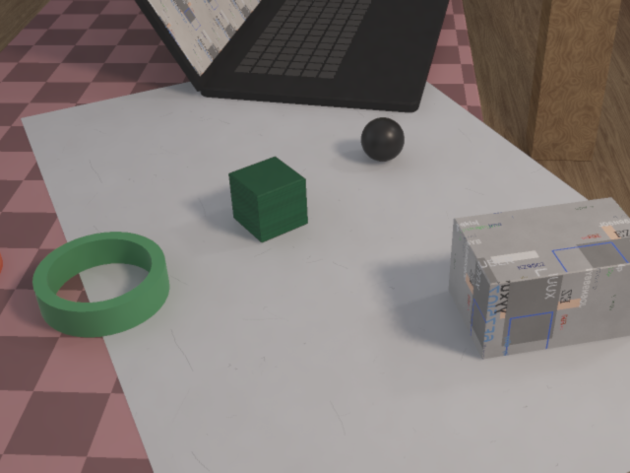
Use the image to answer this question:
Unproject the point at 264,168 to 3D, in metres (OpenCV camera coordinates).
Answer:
(-0.042, -0.056, 0.682)

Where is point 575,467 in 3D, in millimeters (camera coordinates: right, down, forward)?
(153, 135, 481)

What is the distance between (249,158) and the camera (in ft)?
2.583

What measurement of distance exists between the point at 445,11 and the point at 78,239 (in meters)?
0.612

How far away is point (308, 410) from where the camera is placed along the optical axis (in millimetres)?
527

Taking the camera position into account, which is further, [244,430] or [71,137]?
[71,137]

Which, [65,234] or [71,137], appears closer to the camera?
[65,234]

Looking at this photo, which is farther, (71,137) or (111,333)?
(71,137)

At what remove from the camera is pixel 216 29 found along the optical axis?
0.952 metres

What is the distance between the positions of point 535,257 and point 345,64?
1.480ft

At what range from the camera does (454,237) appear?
58.3cm

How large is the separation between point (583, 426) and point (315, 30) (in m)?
0.644

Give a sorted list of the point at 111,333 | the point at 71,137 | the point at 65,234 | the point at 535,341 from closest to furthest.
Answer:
the point at 535,341 < the point at 111,333 < the point at 65,234 < the point at 71,137

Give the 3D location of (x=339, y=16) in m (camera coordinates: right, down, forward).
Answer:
(0.030, -0.277, 1.040)

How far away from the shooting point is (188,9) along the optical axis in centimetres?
91.4

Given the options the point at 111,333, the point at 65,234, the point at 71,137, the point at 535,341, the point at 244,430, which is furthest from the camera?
the point at 71,137

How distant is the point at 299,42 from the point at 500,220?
479mm

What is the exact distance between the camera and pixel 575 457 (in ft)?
1.599

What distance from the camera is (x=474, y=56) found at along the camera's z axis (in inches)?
112.41

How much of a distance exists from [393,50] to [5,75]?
447 mm

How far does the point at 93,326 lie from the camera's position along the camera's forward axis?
23.03 inches

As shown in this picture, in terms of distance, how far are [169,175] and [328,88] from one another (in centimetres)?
21.0

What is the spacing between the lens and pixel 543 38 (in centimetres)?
211.2
